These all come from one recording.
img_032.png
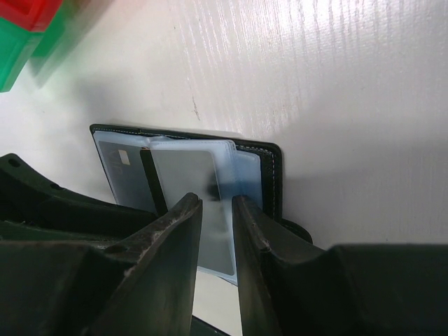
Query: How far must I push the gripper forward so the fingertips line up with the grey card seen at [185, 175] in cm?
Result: Roughly 2.0 cm
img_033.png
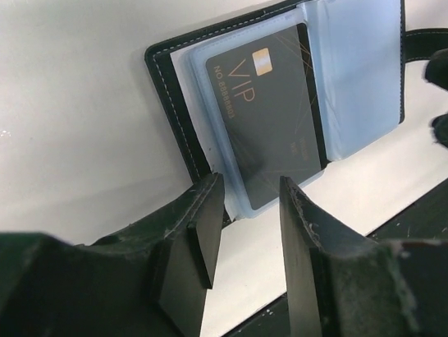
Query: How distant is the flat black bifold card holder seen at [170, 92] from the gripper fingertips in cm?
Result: Roughly 5.3 cm
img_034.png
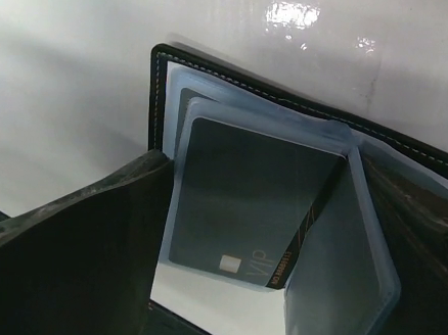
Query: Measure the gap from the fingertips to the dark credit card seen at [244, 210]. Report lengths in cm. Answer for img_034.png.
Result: Roughly 2.3 cm
